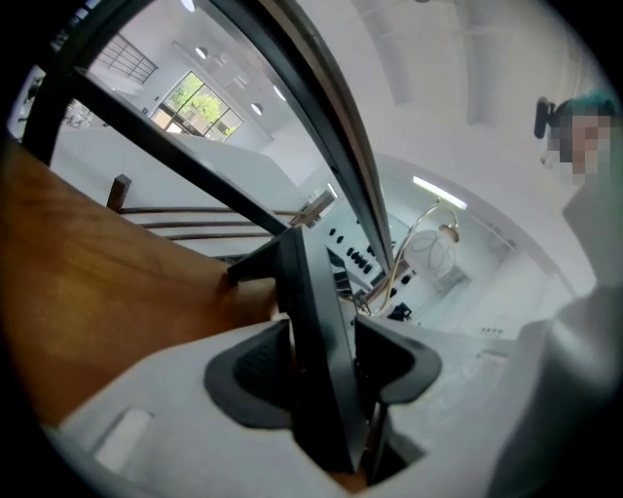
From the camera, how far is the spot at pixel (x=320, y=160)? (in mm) about 2905 millimetres
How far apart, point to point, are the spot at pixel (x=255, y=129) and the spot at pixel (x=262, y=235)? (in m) about 6.001 metres
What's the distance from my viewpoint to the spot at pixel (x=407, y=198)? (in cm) about 337.0 centimetres
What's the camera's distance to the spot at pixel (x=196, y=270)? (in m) about 0.126 metres
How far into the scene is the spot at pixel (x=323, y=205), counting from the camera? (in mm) about 2122 millimetres
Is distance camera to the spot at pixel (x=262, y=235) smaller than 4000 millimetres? yep
